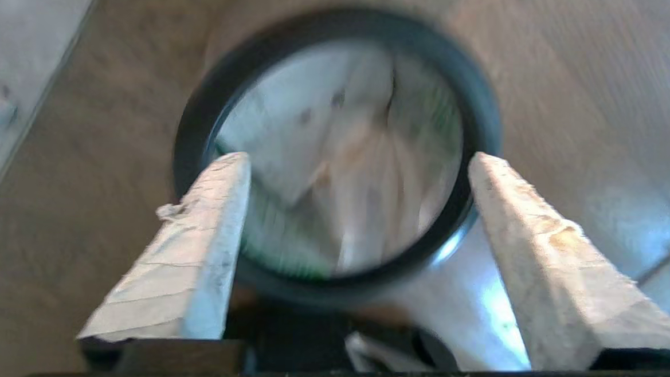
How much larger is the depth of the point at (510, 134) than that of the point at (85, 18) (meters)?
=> 0.227 m
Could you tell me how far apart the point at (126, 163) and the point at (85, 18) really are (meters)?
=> 0.185 m
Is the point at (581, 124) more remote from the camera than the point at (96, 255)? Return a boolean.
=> true
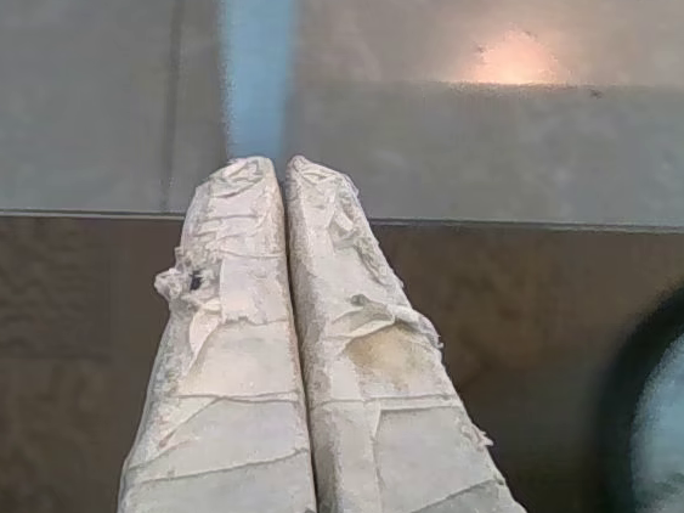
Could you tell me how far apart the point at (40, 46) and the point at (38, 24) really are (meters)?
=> 0.027 m
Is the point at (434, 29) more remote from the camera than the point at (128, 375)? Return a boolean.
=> true
